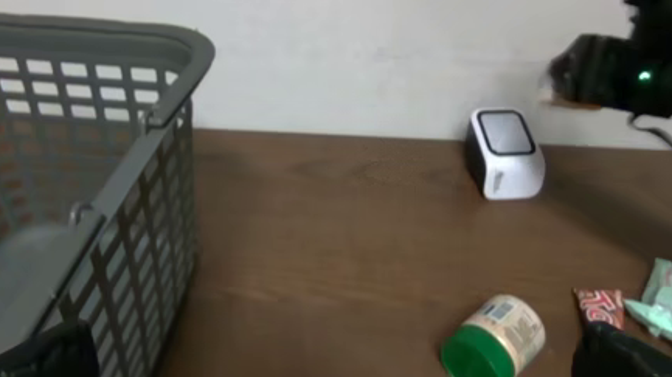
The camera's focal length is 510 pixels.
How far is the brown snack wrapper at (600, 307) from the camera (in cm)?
56.9
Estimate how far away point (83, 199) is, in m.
0.58
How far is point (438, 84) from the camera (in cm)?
78.3
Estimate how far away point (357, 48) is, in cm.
75.1
